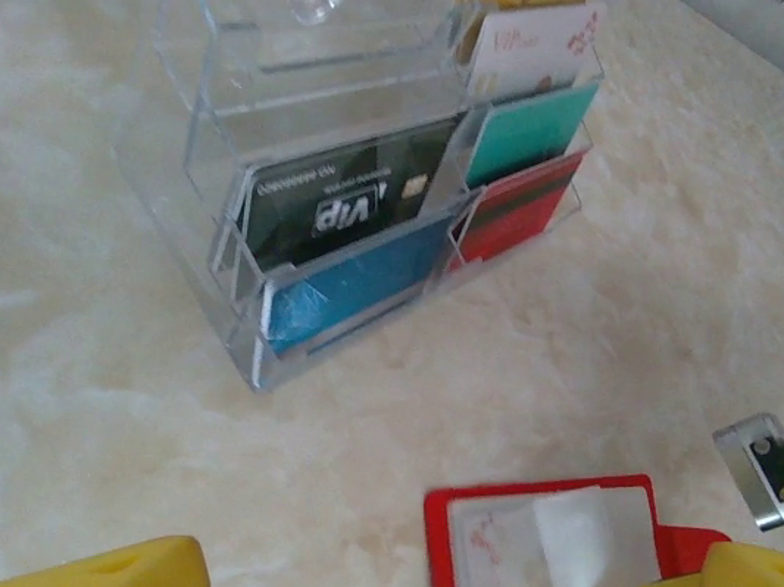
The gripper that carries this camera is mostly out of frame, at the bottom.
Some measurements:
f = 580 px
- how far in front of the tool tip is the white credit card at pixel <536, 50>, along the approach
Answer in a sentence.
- The gripper's remaining advance to be level with the white credit card at pixel <536, 50> is 19.8 cm.
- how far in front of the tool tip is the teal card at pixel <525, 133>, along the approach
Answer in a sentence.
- The gripper's remaining advance to be level with the teal card at pixel <525, 133> is 20.2 cm.
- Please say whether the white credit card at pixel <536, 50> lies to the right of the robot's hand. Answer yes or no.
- Yes.
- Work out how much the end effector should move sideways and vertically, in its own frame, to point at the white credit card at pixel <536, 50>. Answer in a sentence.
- The in-plane displacement from the gripper axis to the white credit card at pixel <536, 50> amounts to 3.3 cm to the right and 8.2 cm up.
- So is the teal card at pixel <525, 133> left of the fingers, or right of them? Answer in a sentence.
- The side of the gripper that the teal card at pixel <525, 133> is on is the right.
